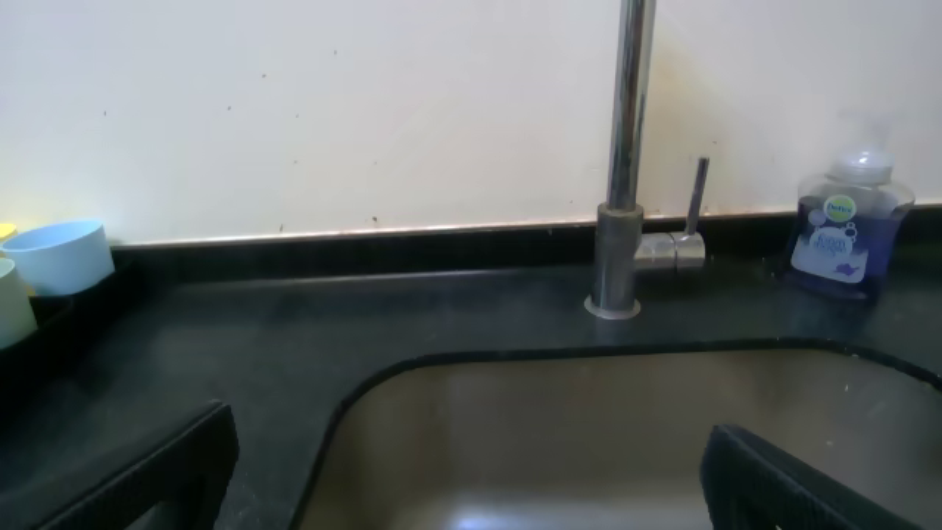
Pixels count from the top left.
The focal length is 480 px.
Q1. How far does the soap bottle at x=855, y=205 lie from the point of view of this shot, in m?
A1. 0.449 m.

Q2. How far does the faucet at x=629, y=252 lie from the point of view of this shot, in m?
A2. 0.417 m.

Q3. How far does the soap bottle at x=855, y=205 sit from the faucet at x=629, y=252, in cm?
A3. 23.2 cm.

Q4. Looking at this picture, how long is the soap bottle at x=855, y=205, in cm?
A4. 14.3 cm.

